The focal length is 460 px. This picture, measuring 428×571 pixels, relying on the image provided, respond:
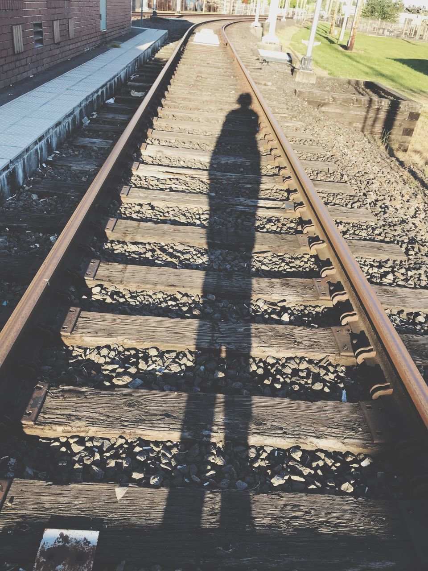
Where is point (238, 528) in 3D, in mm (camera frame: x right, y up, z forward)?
(89, -889, 1673)

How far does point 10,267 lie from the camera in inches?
123

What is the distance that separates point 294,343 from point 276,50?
17.2 m

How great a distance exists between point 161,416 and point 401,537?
105cm

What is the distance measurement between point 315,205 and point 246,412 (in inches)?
93.1

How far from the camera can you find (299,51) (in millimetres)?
24156

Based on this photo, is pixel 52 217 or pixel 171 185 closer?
pixel 52 217

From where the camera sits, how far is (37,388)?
2.10 metres

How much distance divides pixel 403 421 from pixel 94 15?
13.6 m

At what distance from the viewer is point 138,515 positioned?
5.54 feet

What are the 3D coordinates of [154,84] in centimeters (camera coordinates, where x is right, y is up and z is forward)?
(-98, 334, 760)

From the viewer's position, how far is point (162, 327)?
8.43 feet

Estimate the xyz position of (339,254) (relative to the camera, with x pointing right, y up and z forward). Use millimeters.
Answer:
(886, 222, 3225)

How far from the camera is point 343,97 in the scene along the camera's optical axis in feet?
28.9

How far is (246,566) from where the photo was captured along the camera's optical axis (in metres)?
1.57

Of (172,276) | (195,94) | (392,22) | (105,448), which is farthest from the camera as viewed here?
(392,22)

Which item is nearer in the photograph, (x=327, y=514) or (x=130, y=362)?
(x=327, y=514)

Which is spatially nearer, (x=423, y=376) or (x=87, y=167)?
(x=423, y=376)

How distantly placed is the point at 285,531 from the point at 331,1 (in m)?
79.0

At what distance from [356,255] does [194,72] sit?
8717 mm

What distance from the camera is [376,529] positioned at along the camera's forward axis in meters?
1.73

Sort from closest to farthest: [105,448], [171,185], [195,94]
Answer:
[105,448] < [171,185] < [195,94]

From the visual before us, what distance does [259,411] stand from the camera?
83.4 inches
